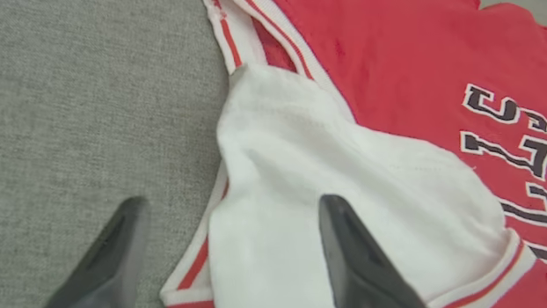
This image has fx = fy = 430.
Query: Which sits closer to the camera, pixel column 459, row 40 or pixel column 104, row 175, in this frame?
(1) pixel column 459, row 40 (2) pixel column 104, row 175
Result: 2
Query: Which sits closer to the camera, pixel column 302, row 186 or pixel column 520, row 81, in this frame?
(1) pixel column 302, row 186 (2) pixel column 520, row 81
Result: 1
Query: Pixel column 514, row 245 — depth?
(1) 19.1 centimetres (2) 38.5 centimetres
Result: 1
